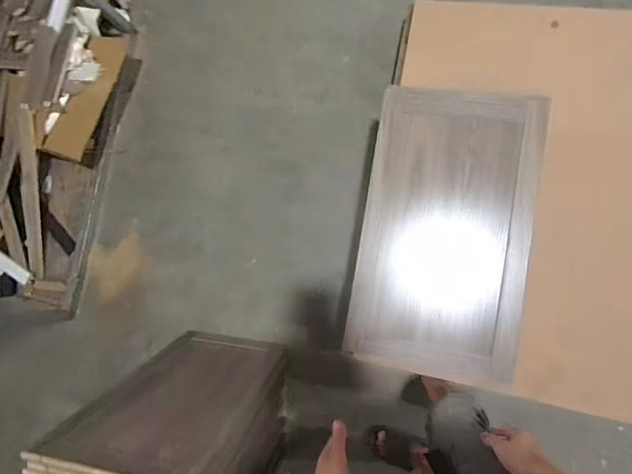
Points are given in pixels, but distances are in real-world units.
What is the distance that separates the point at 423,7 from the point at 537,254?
91.2 cm

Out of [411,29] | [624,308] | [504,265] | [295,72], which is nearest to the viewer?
[504,265]

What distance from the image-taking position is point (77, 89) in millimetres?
1502

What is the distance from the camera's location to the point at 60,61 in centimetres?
147.5

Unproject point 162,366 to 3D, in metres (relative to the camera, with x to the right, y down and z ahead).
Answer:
(-0.477, 0.403, 1.252)

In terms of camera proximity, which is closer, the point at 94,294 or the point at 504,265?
the point at 504,265

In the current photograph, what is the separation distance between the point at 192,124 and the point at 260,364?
3.159ft

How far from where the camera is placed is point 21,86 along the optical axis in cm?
151.2

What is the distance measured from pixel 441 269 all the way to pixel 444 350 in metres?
0.19

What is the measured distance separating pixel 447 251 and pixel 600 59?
80.1cm

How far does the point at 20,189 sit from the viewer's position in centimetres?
166.6

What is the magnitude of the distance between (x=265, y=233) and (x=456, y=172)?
0.80 m

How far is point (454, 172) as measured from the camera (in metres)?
0.99

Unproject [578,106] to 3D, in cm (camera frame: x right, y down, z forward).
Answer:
(82.5, -41.0, 124.2)

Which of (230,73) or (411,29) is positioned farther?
(230,73)

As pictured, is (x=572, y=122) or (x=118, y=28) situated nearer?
(x=572, y=122)

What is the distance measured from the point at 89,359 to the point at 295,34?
1.51m

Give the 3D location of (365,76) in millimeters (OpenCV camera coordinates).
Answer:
(184, -593, 1480)

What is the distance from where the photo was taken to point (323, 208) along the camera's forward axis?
4.942ft

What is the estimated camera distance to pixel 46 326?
169.9cm

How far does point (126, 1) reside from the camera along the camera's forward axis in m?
1.69

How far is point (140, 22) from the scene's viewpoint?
1.68m

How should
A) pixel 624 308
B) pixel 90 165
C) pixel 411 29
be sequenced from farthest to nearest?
pixel 90 165 > pixel 411 29 > pixel 624 308
